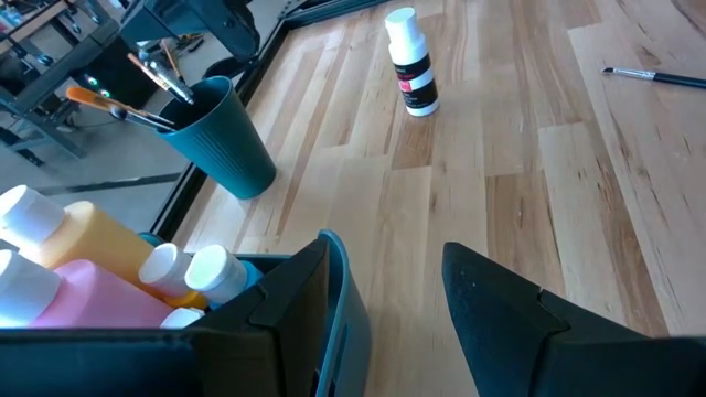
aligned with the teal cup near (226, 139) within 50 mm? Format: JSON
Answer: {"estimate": false}
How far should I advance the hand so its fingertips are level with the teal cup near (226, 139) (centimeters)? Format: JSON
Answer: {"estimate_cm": 22.3}
